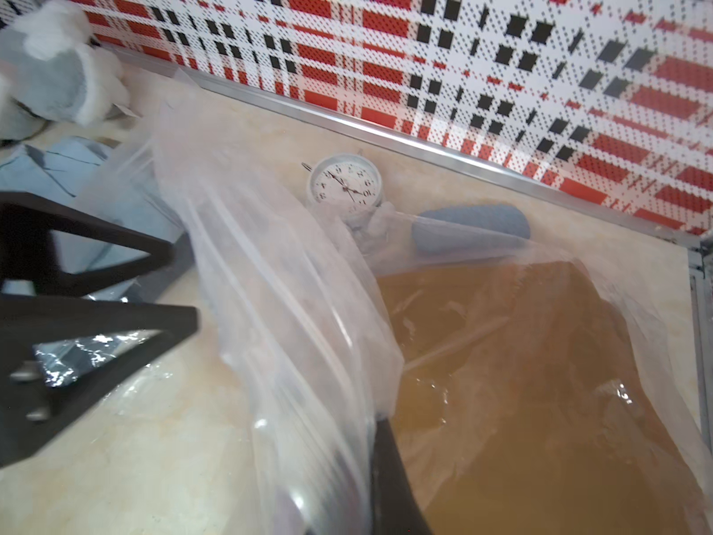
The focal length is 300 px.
1. From the camera, how far is point 5,72 (cm)? Round it. Spell it out.
forty-three centimetres
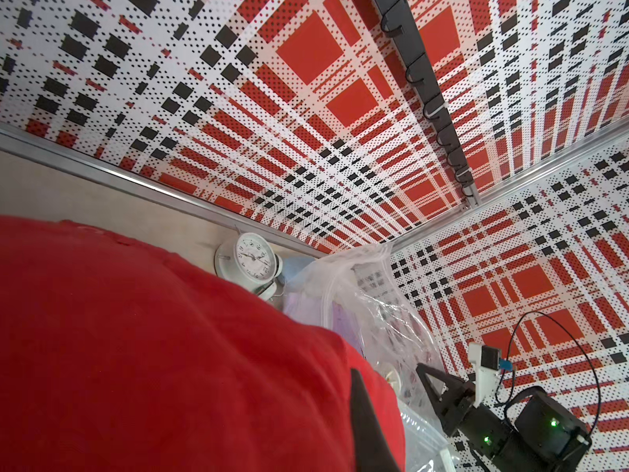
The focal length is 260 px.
2. From the camera, how far is point 391,192 (cm)? Round it. Spell it out.
seventy-one centimetres
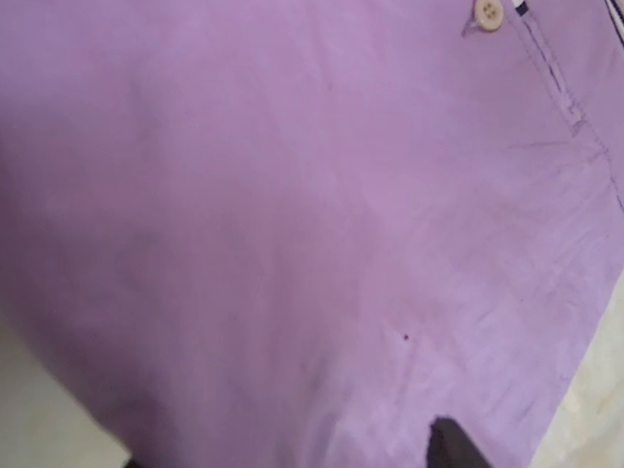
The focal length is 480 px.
3. From the camera, how far is point 583,62 (cm)? Round it. Spell it out.
twenty-three centimetres
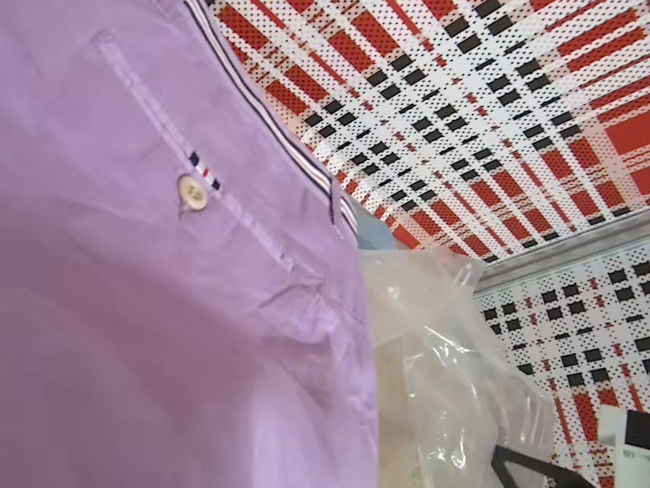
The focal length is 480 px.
4. From the camera, how far is point 358,73 (cm)? Round it. Spell it out.
sixty-four centimetres
